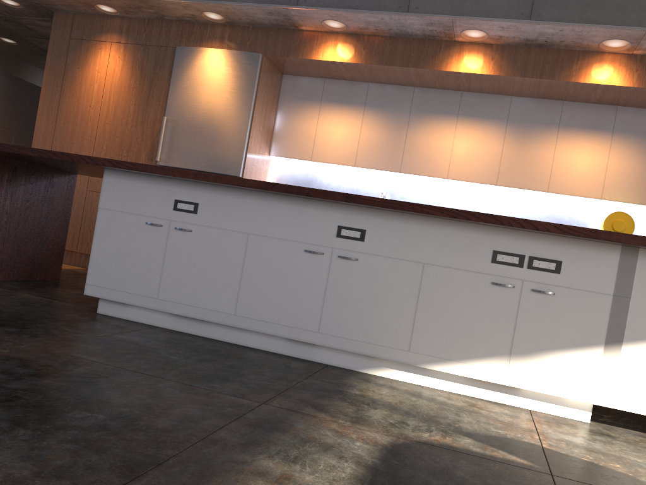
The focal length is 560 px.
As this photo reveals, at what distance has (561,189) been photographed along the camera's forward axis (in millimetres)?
5373

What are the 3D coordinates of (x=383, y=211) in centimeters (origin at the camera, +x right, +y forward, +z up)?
(20, 307, 24)

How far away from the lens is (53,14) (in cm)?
617

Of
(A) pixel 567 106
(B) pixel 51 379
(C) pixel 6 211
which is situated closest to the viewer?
(B) pixel 51 379

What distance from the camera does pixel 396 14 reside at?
15.6ft

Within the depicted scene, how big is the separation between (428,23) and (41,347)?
395 centimetres

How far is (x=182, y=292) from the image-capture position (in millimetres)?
3345

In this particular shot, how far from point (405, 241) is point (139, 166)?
1.64m

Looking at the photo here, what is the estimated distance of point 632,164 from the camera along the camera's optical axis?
5.23m

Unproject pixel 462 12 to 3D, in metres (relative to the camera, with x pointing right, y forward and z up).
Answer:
(0.95, 4.62, 2.00)

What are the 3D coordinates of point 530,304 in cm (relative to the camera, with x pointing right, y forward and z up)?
(94, 287, -26)

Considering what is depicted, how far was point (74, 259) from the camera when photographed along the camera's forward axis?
6.06 metres

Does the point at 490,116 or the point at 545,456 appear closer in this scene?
the point at 545,456

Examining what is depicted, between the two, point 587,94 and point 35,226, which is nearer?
point 35,226

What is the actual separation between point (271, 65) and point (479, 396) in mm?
4164

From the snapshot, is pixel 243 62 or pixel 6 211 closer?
pixel 6 211

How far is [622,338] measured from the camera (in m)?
2.76

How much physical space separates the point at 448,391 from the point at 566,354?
63cm

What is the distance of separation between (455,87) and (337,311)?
333cm

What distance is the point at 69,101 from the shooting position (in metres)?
6.08

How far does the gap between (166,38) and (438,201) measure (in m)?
3.31

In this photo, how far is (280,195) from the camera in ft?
10.6

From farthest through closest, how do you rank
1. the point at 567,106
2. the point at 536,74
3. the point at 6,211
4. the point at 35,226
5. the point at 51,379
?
the point at 567,106
the point at 536,74
the point at 35,226
the point at 6,211
the point at 51,379
